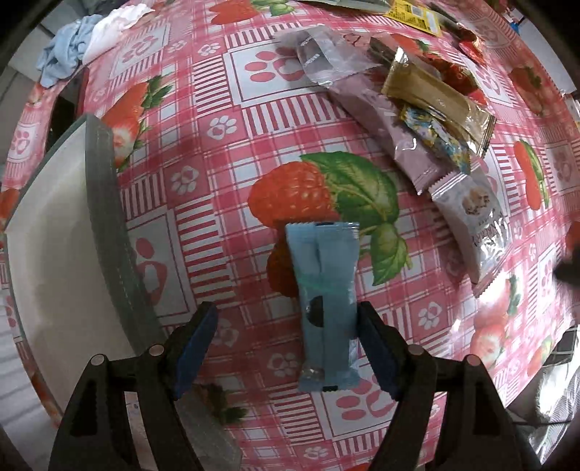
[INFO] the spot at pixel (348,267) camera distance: 9.8 cm
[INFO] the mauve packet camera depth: 11.0 cm
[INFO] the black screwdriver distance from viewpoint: not in this picture
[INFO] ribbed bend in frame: 0
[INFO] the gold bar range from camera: 9.5 cm
